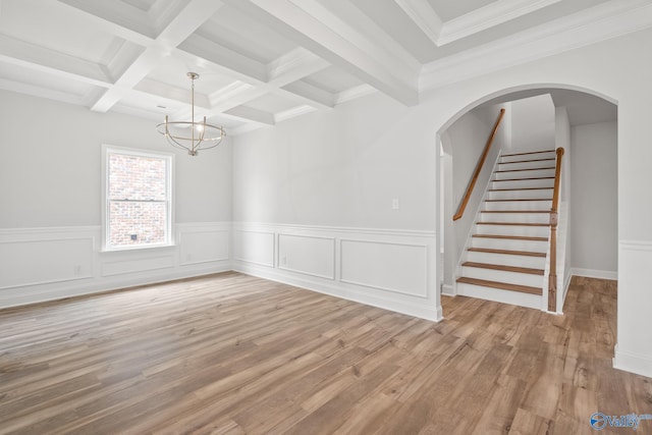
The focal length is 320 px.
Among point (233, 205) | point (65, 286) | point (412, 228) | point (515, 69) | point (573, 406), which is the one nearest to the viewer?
point (573, 406)

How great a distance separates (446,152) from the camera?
4449mm

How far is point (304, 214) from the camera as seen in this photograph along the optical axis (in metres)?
4.77

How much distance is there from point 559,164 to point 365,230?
2935 millimetres

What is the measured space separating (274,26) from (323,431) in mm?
2494

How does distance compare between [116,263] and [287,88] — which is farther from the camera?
[116,263]

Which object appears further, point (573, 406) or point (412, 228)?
point (412, 228)

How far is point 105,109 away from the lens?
436cm

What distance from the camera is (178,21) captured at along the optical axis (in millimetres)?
2354

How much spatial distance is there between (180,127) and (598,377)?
238 inches

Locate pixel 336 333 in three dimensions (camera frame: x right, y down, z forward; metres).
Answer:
(0.10, 1.11, 3.03)

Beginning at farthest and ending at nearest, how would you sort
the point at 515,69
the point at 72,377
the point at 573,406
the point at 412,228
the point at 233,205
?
1. the point at 233,205
2. the point at 412,228
3. the point at 515,69
4. the point at 72,377
5. the point at 573,406

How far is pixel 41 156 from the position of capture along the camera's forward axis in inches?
159

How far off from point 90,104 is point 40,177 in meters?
1.15

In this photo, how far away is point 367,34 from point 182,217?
14.0 ft

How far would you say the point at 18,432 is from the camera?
1693 millimetres

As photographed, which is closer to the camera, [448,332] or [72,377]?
[72,377]

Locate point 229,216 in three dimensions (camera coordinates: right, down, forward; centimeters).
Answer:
(-185, -2, 609)

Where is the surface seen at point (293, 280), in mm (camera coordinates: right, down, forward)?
(-495, 975, 4898)

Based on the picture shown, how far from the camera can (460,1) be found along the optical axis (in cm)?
242

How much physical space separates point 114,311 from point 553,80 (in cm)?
500

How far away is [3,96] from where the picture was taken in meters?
3.79

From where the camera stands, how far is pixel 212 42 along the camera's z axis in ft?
9.60
